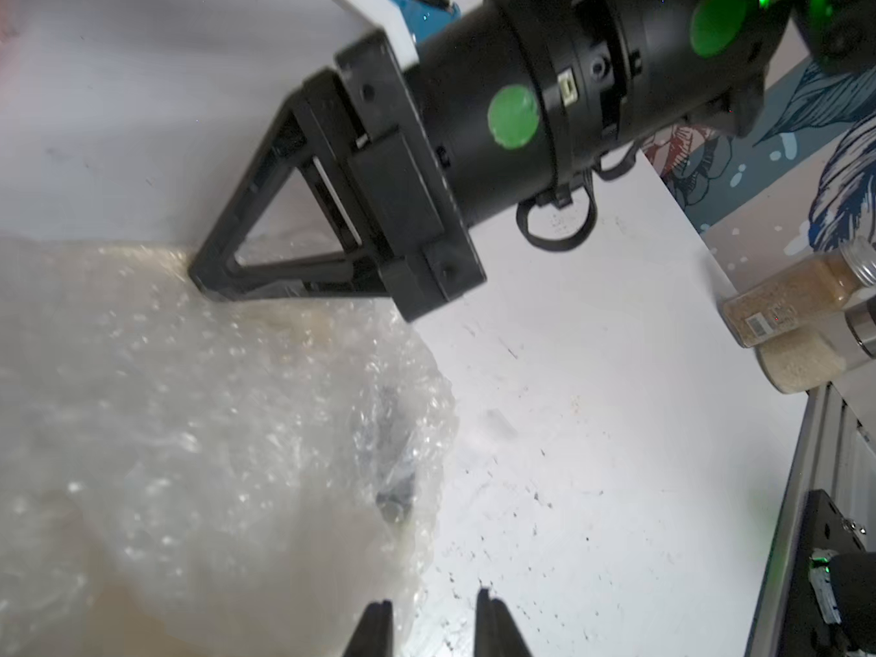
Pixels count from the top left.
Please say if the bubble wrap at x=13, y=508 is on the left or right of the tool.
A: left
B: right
A: left
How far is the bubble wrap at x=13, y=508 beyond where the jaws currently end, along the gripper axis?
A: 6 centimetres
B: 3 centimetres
B: 3 centimetres
